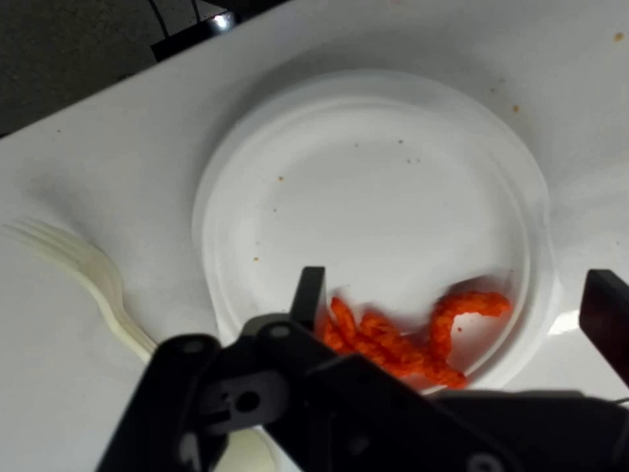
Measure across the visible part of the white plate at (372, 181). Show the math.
Physical size ≈ 14.8 cm
Opposite edges: (198, 189), (550, 248)
Size in pixels = √((550 - 198)² + (248 - 189)²) = 357 px
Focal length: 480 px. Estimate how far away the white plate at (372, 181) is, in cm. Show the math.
Distance = focal length · physical size / size in pixels = 480 · 14.8 / 357 = 19.9 cm
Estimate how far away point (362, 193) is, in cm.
19.5
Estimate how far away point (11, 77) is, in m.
1.120
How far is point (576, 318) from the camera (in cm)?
20.1
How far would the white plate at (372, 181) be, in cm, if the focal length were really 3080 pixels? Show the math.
Distance = focal length · physical size / size in pixels = 3080 · 14.8 / 357 = 127.7 cm
